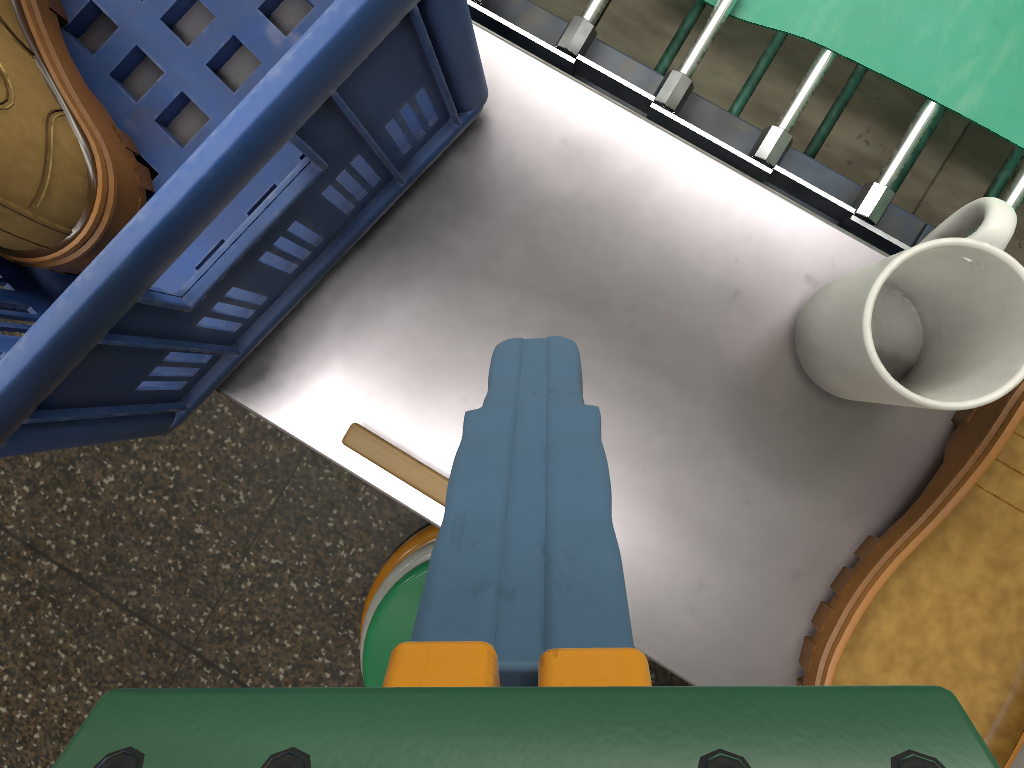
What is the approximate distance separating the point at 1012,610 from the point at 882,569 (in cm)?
8.0

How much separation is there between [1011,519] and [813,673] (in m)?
0.141

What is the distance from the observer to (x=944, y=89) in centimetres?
41.2

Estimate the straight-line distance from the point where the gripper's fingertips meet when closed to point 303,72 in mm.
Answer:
157

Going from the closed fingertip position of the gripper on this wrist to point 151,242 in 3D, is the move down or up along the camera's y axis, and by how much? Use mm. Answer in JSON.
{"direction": "up", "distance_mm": 50}

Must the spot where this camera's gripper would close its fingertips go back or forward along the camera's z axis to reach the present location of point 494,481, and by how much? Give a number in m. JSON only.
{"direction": "back", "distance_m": 0.061}

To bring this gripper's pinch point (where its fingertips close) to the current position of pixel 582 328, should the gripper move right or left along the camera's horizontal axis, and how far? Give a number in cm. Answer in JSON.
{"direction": "right", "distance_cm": 3.7}

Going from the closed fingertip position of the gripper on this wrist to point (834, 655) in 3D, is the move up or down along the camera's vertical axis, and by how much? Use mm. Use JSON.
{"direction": "down", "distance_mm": 155}

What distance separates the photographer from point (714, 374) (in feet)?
1.296

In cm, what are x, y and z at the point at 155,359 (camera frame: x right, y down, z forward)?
(-18.5, -1.3, 33.3)

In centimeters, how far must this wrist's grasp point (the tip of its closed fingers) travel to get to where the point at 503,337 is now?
23.8

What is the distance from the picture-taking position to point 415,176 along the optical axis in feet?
1.277

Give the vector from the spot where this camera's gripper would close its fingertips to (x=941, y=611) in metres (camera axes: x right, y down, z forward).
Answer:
(0.237, 0.134, 0.196)

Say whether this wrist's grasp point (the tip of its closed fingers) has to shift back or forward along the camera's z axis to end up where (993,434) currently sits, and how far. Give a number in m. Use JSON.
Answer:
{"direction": "forward", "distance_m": 0.177}

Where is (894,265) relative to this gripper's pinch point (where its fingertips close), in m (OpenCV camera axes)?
(0.169, -0.050, 0.127)

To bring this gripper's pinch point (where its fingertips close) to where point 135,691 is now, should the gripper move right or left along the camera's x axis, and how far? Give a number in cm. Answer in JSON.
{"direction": "left", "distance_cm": 4.4}

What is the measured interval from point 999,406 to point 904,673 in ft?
0.524

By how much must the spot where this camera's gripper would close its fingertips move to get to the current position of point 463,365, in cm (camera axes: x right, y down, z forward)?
(-3.7, -0.7, 23.8)

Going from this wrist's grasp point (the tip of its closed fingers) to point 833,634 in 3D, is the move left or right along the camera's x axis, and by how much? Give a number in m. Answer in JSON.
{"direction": "right", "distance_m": 0.175}

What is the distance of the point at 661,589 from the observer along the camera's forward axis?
1.306 ft
